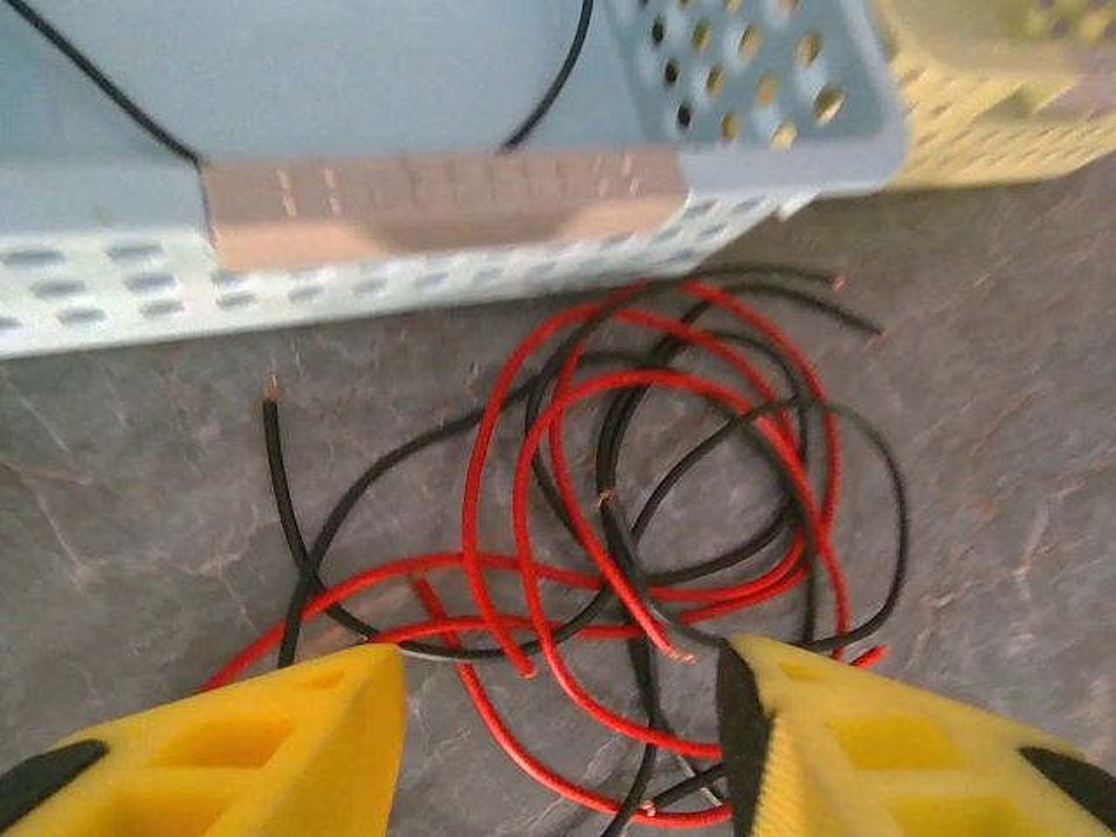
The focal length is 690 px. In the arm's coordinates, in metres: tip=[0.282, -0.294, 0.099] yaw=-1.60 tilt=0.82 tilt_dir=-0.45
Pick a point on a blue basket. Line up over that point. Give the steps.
Blue basket: pixel (764, 100)
Where the gripper would land: (431, 650)
Offset right in the image ≈ 0.073 m
Offset up in the image ≈ 0.139 m
Image right, in the arm's axes = (cos(yaw), sin(yaw)) = (cos(-1.60), sin(-1.60)) = (-0.029, -1.000)
Image up, in the arm's axes = (-sin(yaw), cos(yaw)) = (1.000, -0.029)
Move = offset right × image right + offset up × image up = 0.073 × (-0.029, -1.000) + 0.139 × (1.000, -0.029) = (0.137, -0.077) m
Target = tip + move = (0.282, -0.294) + (0.137, -0.077) = (0.419, -0.371) m
Length of the move = √(0.137² + (-0.077)²) = 0.157 m
Lined up already (within 0.02 m)? 0.157 ≥ 0.02, so no
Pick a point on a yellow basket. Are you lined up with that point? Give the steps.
Yellow basket: pixel (1005, 79)
Where the gripper would land: (431, 650)
Offset right in the image ≈ 0.119 m
Offset up in the image ≈ 0.133 m
Image right, in the arm's axes = (cos(yaw), sin(yaw)) = (cos(-1.60), sin(-1.60)) = (-0.029, -1.000)
Image up, in the arm's axes = (-sin(yaw), cos(yaw)) = (1.000, -0.029)
Move = offset right × image right + offset up × image up = 0.119 × (-0.029, -1.000) + 0.133 × (1.000, -0.029) = (0.130, -0.123) m
Target = tip + move = (0.282, -0.294) + (0.130, -0.123) = (0.412, -0.417) m
Length of the move = √(0.130² + (-0.123)²) = 0.179 m
Lined up (within 0.02 m)? 0.179 ≥ 0.02, so no
